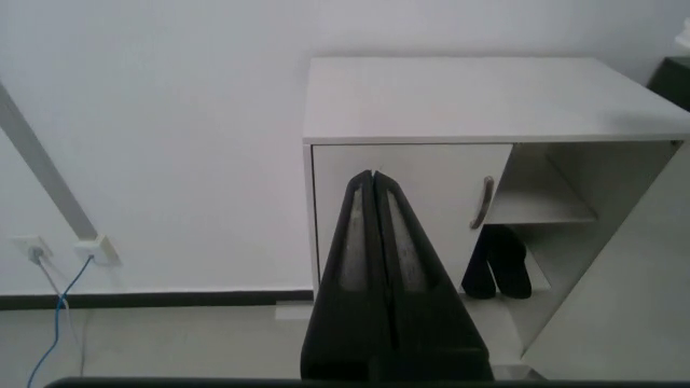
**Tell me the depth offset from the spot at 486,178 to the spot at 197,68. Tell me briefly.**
6.9 inches behind.

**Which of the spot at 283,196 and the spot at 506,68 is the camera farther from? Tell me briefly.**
The spot at 283,196 is more distant.

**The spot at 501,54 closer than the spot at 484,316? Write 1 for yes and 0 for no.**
1

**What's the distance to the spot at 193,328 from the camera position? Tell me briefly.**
Estimated at 42.1 inches.

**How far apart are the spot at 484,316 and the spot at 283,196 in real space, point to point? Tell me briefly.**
Roughly 24.6 inches in a straight line.

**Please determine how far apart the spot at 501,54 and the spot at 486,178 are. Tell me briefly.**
The distance is about 12.4 inches.

